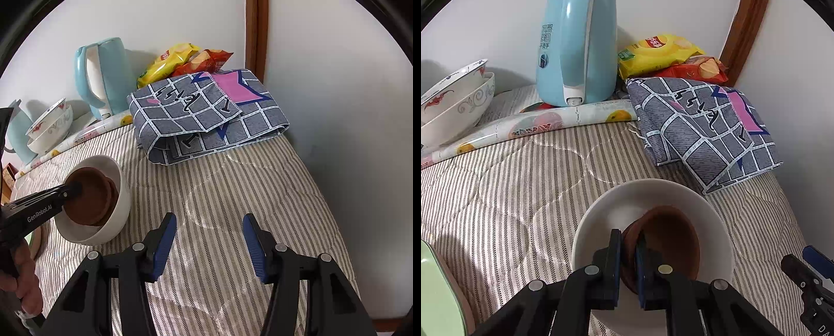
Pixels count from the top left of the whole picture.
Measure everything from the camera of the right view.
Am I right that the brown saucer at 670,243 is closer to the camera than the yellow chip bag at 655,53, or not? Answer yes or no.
Yes.
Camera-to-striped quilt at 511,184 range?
18.5 cm.
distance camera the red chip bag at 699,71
27.9 cm.
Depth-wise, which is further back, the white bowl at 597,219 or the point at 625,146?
The point at 625,146.
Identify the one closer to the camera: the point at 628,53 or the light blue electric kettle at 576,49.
The light blue electric kettle at 576,49.
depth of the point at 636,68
29.9 cm.
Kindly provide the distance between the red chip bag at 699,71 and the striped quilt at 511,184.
34.8 cm.
